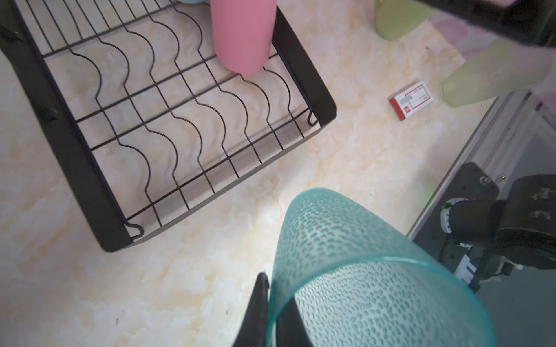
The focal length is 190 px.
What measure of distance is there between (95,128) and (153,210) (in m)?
0.12

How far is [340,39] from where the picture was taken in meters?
0.34

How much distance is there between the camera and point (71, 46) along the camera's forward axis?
0.24 meters

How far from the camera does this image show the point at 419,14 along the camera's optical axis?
11.54 inches

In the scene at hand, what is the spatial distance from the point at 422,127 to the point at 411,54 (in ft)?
0.43

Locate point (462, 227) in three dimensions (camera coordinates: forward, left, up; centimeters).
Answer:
(27.7, -27.2, -7.3)

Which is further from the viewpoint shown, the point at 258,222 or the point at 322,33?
the point at 322,33

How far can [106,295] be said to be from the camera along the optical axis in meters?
0.24

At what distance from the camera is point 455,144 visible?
1.129ft

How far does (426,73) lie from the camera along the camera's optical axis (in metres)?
0.36

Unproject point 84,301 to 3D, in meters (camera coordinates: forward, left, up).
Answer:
(0.232, 0.224, -0.144)

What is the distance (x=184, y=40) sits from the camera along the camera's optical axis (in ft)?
0.89

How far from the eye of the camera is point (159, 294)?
24.5 centimetres

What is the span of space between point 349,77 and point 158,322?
43.4 centimetres

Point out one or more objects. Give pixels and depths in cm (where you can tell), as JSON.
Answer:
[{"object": "dish rack", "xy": [60, 132], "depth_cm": 20.3}, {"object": "teal tumbler", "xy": [360, 271]}]

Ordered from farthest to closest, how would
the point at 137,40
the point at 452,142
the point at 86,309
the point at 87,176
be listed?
the point at 452,142
the point at 137,40
the point at 86,309
the point at 87,176

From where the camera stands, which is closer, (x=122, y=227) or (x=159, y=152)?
(x=122, y=227)

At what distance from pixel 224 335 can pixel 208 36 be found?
380 mm
